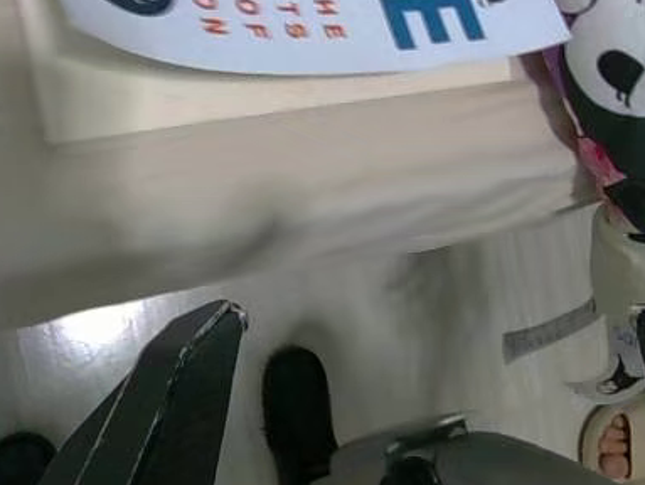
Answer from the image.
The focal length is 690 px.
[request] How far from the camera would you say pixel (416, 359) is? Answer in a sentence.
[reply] From the viewpoint of this photo, pixel (416, 359) is 77.3 centimeters away.
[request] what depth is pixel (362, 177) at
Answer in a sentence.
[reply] Pixel (362, 177) lies at roughly 30.8 centimeters from the camera.
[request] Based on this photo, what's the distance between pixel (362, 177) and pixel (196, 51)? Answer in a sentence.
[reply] The Euclidean distance from pixel (362, 177) to pixel (196, 51) measures 9.5 centimeters.
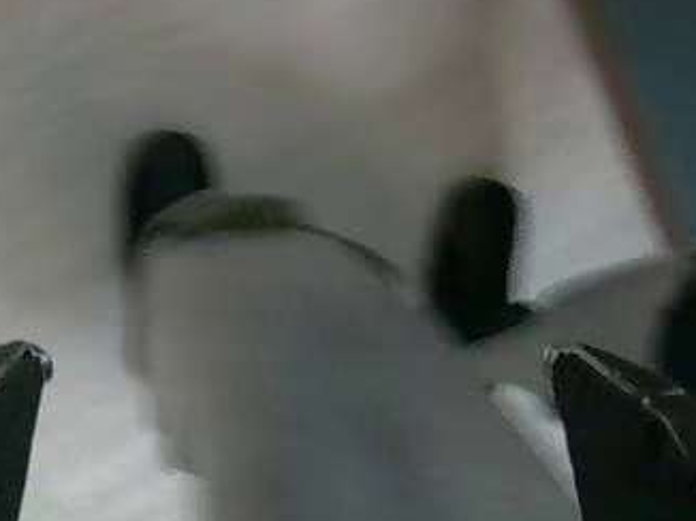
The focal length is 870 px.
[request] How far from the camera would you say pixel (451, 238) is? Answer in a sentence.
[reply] From the viewpoint of this photo, pixel (451, 238) is 65.6 centimeters away.
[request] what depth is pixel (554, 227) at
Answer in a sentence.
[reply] Pixel (554, 227) lies at roughly 69.7 centimeters from the camera.
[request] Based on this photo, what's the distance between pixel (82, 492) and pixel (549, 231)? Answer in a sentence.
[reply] The Euclidean distance from pixel (82, 492) to pixel (549, 231) measures 40.3 centimeters.
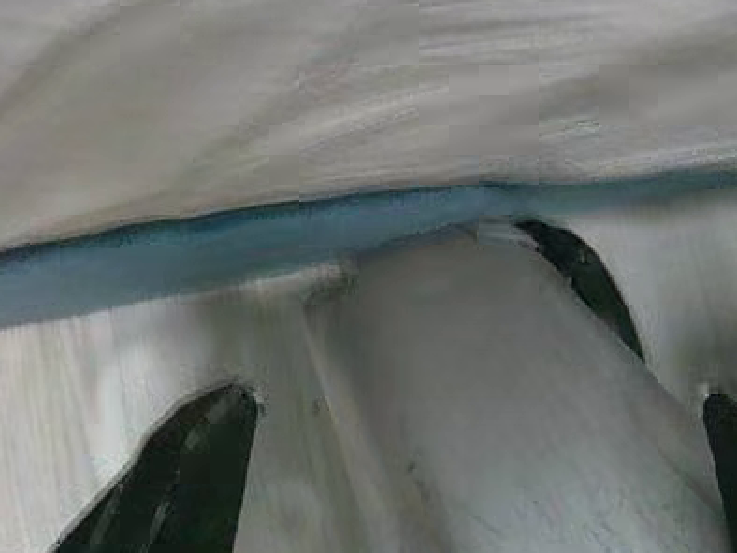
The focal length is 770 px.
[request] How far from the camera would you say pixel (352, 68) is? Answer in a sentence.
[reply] From the viewpoint of this photo, pixel (352, 68) is 15.2 centimeters away.
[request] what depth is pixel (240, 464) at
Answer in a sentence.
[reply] Pixel (240, 464) lies at roughly 10.9 centimeters from the camera.
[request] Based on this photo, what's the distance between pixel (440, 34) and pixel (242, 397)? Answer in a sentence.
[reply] The Euclidean distance from pixel (440, 34) to pixel (242, 397) measures 7.8 centimeters.
